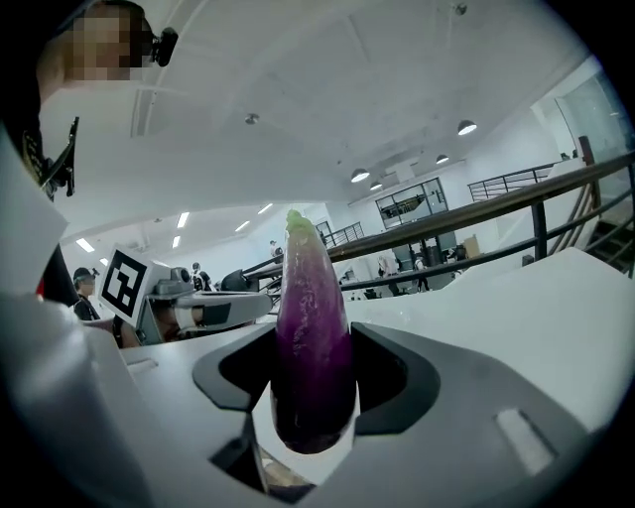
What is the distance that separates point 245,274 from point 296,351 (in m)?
1.243

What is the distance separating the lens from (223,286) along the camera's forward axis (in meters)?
1.229

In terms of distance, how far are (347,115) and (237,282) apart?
398.2 centimetres

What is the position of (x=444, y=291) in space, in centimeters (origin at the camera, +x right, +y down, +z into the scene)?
(48.3, 14.8, 46.0)

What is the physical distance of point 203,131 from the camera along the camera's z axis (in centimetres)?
156.7

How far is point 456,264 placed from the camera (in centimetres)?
52.9

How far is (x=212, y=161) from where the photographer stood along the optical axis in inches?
76.89

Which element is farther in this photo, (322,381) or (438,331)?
(438,331)

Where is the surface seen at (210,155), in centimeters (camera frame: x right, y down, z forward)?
(-173.5, -157.9, 187.5)

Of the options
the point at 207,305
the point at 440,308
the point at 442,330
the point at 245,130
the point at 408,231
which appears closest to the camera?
the point at 207,305

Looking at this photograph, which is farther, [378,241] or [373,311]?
[378,241]

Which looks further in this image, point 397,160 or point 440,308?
point 397,160

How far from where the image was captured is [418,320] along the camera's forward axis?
391 millimetres

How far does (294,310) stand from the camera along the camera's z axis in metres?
0.094

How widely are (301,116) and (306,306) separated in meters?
3.478

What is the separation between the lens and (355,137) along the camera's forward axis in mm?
3484

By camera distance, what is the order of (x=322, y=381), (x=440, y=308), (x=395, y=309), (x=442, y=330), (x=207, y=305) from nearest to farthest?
1. (x=322, y=381)
2. (x=207, y=305)
3. (x=442, y=330)
4. (x=440, y=308)
5. (x=395, y=309)

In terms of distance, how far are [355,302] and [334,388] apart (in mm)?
638

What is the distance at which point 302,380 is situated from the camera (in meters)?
0.078

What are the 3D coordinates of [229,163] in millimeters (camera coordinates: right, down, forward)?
(-1548, -1571, 2188)

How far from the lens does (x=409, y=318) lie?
1.375ft

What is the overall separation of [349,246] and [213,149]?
8.874ft

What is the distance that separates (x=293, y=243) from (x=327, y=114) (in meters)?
3.798
